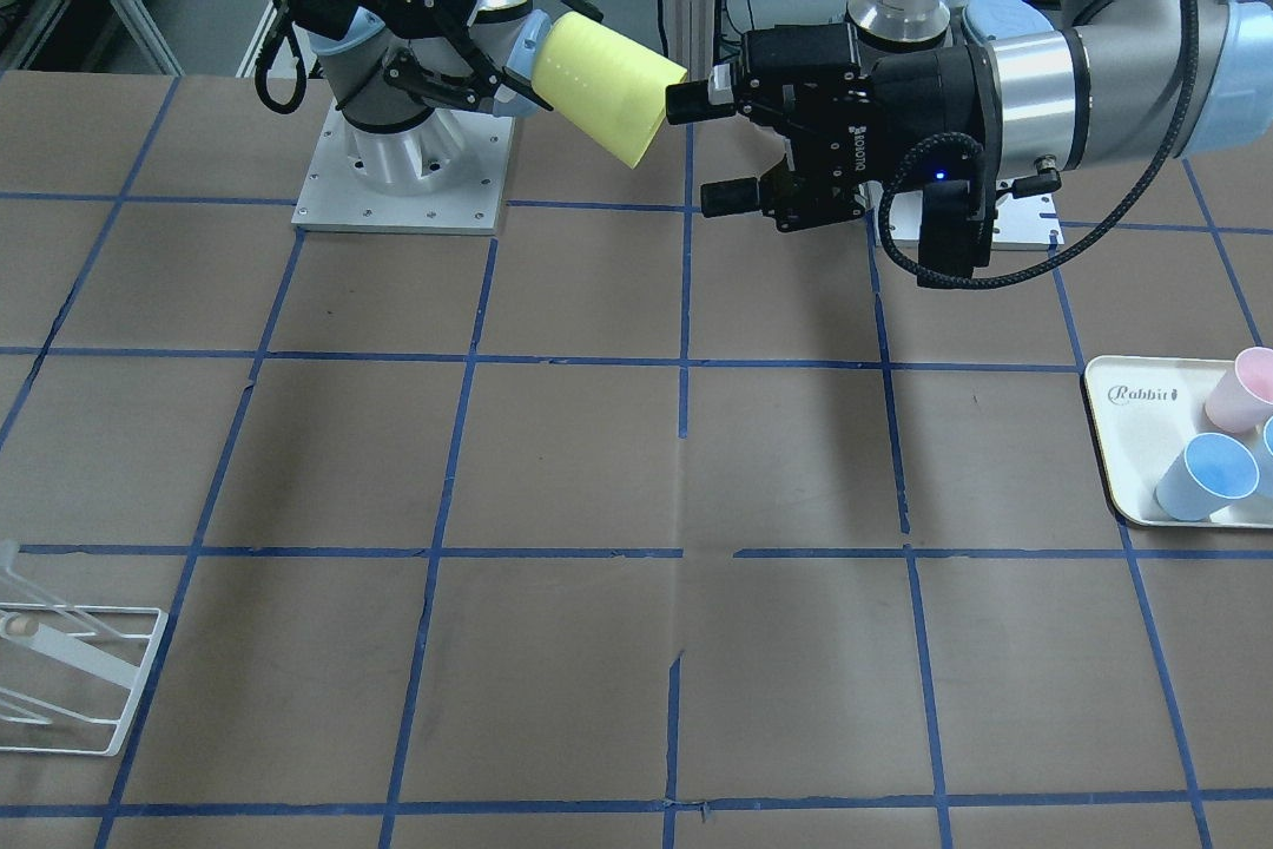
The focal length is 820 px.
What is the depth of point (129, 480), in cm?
86.4
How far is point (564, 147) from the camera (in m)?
1.141
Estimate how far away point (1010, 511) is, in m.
0.895
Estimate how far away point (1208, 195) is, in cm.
115.1
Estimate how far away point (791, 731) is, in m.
0.768
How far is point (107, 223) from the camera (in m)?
1.036
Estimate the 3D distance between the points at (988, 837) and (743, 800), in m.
0.221
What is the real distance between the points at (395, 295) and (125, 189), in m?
0.410
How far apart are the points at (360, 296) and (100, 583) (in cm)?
40.0
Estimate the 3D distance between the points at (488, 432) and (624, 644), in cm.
28.7
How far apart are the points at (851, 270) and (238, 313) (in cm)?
74.6
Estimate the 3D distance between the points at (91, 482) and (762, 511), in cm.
70.6
